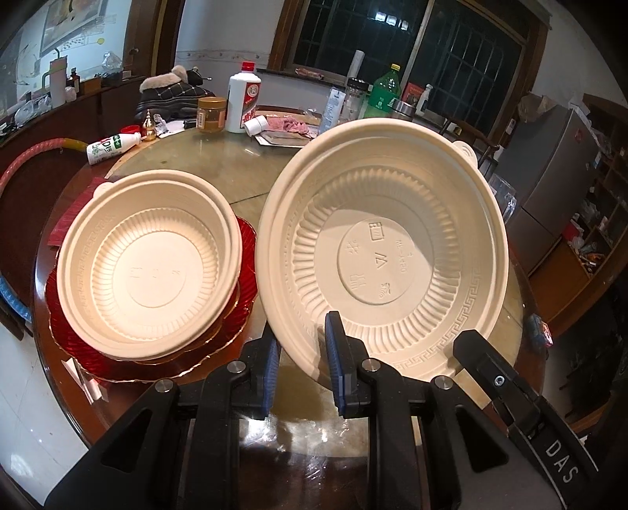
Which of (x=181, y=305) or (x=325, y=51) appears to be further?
(x=325, y=51)

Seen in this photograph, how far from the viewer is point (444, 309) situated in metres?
0.14

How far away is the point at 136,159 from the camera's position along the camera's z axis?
37.5 cm

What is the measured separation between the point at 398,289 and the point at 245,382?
0.370 feet

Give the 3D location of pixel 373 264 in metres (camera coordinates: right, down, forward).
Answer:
(0.044, 0.005, 0.148)

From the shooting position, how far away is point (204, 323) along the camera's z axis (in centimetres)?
12.2

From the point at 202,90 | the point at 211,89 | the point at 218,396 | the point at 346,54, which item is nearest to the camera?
the point at 218,396

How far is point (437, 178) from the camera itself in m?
0.13

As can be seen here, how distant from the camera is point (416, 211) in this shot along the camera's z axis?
147 millimetres

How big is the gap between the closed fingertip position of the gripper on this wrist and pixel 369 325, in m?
0.05

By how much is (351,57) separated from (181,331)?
6.331 ft

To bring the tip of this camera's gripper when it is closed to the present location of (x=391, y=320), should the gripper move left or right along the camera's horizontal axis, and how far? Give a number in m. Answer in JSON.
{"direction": "right", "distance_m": 0.058}

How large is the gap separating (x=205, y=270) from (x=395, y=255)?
140mm

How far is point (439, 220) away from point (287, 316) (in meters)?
0.12

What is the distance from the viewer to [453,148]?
0.11 metres

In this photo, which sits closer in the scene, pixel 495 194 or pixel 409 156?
pixel 409 156

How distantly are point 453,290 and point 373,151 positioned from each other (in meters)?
0.10

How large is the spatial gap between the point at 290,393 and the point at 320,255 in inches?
5.61

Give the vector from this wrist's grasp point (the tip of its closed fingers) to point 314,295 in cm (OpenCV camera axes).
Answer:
(0.7, -1.3, 0.8)

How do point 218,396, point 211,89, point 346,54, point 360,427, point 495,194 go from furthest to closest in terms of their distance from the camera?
point 211,89, point 346,54, point 495,194, point 360,427, point 218,396

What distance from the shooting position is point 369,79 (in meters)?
1.37

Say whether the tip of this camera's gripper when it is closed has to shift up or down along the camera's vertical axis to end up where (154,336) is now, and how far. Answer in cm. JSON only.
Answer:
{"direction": "down", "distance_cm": 2.1}

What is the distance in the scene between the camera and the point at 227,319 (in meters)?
0.16

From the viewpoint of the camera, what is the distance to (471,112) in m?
1.36

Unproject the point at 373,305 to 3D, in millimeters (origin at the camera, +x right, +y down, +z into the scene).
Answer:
(45, 30, 146)

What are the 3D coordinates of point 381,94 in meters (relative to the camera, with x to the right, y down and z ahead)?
(0.268, -0.553, 0.656)

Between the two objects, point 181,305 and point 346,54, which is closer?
point 181,305
